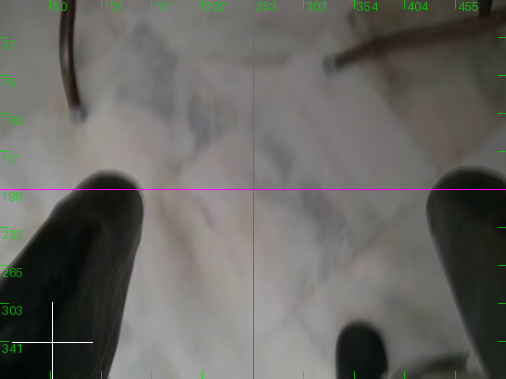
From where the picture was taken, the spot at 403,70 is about 27 inches away.
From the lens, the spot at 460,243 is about 4 inches away.
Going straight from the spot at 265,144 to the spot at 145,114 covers 8 inches.
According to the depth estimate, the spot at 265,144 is 27 inches from the camera.
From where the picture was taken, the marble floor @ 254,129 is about 27 inches away.
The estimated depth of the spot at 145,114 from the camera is 28 inches.
